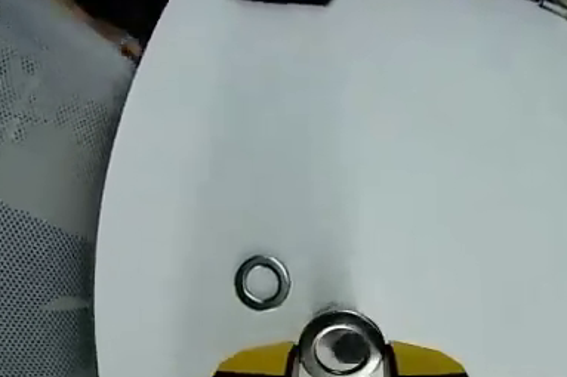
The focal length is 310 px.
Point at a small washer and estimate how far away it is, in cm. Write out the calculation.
Position in the image: (259, 305)
Opposite edges: (253, 256), (270, 308)
Apparent size = √((270 − 253)² + (308 − 256)²) = 55 px
Real size ≈ 3.6 cm
Distance from the camera = focal length × real size / apparent size = 310 × 3.6 / 55 = 20.3 cm
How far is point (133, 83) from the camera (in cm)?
22.3
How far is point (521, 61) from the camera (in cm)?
27.9
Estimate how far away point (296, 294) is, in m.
0.199
